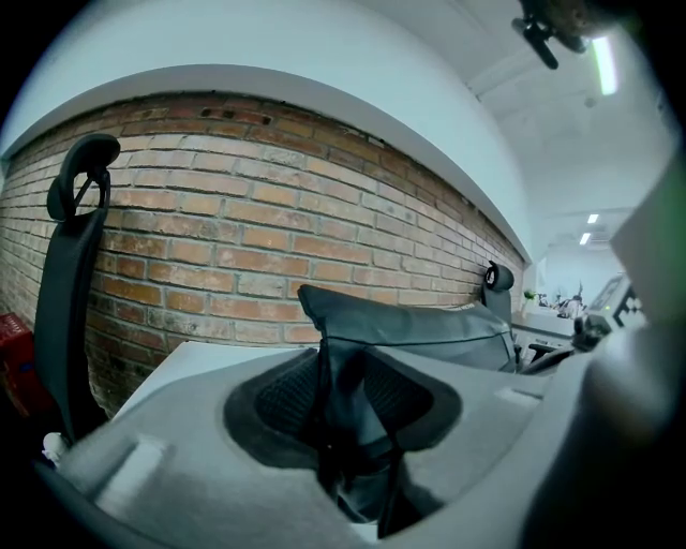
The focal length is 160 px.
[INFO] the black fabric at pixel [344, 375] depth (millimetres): 94
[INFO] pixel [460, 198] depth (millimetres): 703
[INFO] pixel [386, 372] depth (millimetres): 76
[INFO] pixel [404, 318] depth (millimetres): 127
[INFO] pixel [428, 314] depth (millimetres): 140
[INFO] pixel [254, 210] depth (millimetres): 353
